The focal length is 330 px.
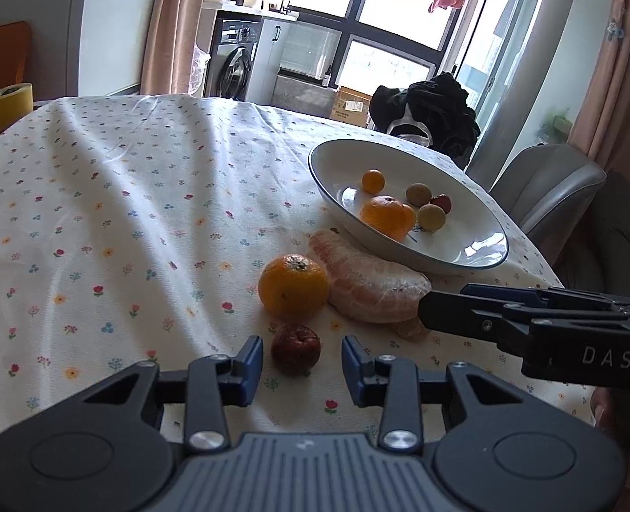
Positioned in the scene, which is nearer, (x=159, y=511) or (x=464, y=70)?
(x=159, y=511)

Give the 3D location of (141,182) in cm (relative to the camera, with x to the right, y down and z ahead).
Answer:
(-15.0, -6.5, 25.4)

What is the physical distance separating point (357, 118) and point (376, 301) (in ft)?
7.869

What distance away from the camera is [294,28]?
232.5 centimetres

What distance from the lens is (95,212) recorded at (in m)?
0.206

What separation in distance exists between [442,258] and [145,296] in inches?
9.55

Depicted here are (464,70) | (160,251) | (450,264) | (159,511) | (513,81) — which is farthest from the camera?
(464,70)

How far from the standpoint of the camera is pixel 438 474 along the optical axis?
0.048 meters

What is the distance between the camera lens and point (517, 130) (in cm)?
107.7

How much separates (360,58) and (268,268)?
286.2cm

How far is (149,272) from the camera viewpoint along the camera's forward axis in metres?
0.179

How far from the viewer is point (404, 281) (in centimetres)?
20.1

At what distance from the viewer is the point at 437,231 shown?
32.0cm

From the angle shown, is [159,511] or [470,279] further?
[470,279]

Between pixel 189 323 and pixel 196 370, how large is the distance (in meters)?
0.082

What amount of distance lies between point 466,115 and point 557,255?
0.674 m

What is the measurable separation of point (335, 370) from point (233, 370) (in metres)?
0.087

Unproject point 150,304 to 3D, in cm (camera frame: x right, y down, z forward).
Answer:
(-9.2, 2.7, 16.7)

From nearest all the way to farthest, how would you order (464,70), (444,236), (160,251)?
(160,251), (444,236), (464,70)

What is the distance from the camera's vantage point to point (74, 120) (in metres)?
0.304

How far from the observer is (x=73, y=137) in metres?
0.264

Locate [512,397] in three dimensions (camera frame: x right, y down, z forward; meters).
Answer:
(0.051, 0.036, 0.069)
